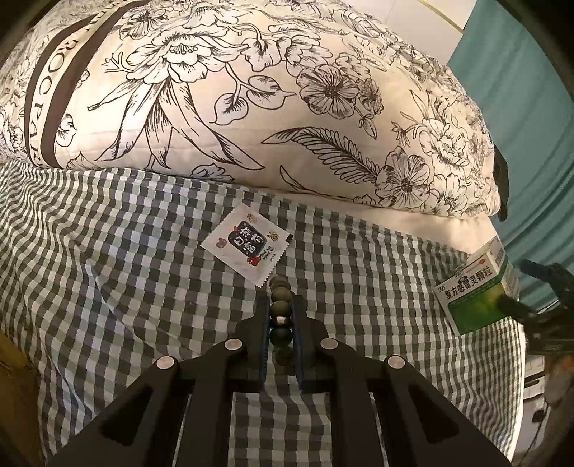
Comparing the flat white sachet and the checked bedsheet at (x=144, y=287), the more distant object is the flat white sachet.
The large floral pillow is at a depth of 17 cm.
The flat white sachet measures 7 cm across.
